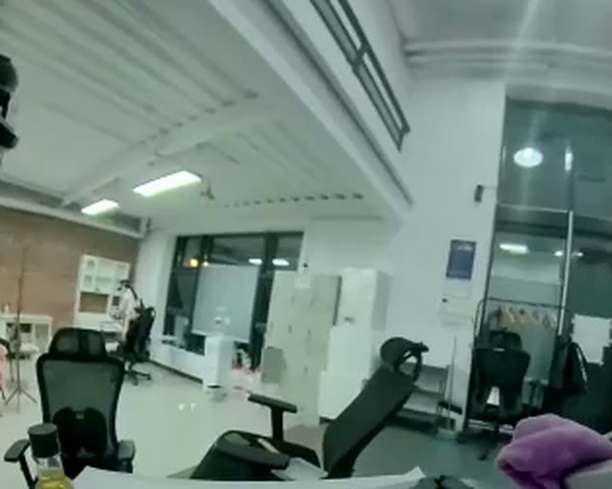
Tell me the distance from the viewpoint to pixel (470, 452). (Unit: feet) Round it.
Roughly 6 feet

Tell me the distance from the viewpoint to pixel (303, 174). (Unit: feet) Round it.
Roughly 12 feet

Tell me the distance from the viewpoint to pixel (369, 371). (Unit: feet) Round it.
Roughly 9 feet

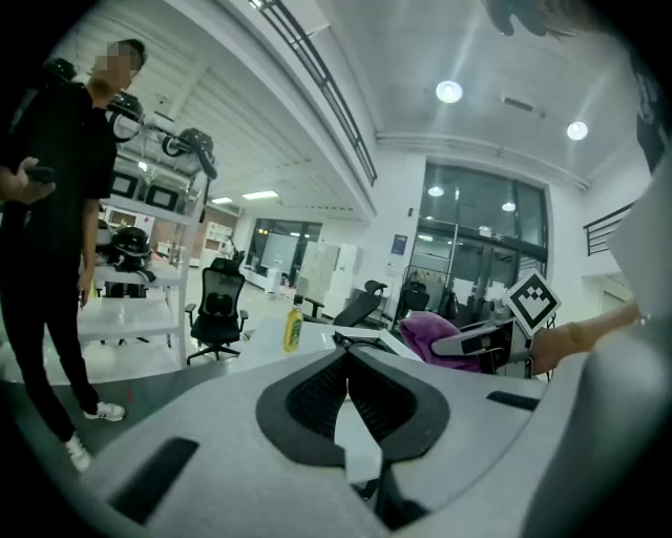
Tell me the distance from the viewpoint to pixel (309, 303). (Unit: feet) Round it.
Roughly 12 feet

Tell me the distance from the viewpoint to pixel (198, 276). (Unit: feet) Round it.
Roughly 12 feet

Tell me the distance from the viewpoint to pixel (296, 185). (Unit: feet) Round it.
Roughly 10 feet

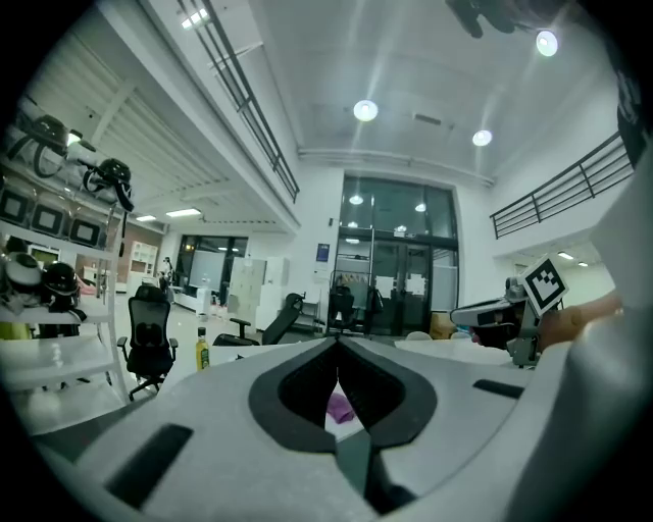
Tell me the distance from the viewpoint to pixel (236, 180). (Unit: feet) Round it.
Roughly 6 feet

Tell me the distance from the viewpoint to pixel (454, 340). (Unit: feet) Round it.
Roughly 4 feet

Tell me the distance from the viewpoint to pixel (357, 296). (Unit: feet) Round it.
Roughly 12 feet

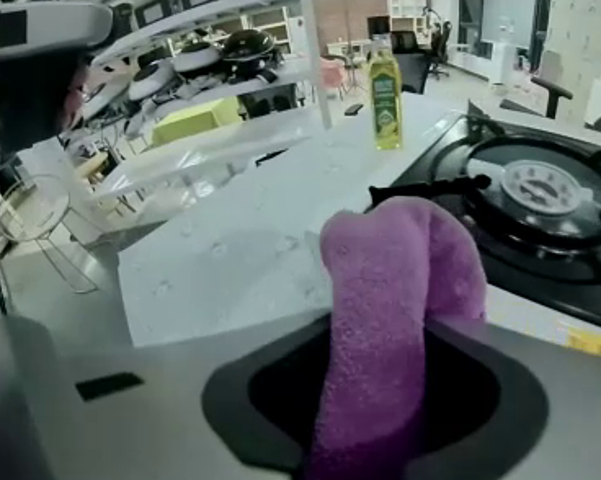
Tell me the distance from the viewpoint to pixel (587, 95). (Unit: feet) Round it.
Roughly 4 feet

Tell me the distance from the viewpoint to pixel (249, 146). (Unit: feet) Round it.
Roughly 5 feet

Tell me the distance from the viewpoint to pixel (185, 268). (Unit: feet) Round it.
Roughly 1 foot

